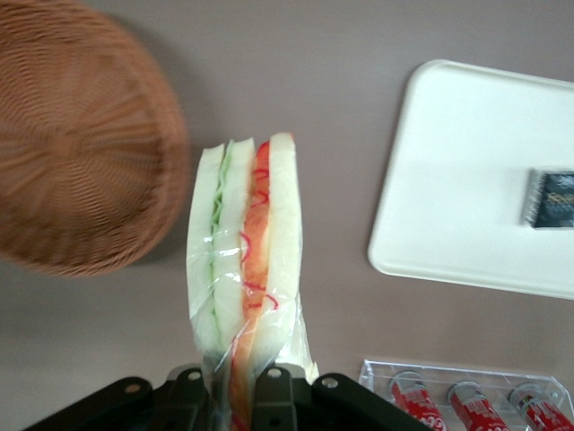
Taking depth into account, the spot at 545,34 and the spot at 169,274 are 53.7 centimeters apart.
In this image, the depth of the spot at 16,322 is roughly 48.9 centimeters.
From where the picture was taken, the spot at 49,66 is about 37.4 centimeters away.
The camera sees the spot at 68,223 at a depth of 42.9 centimeters.
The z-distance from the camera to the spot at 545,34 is 39.1 centimeters.
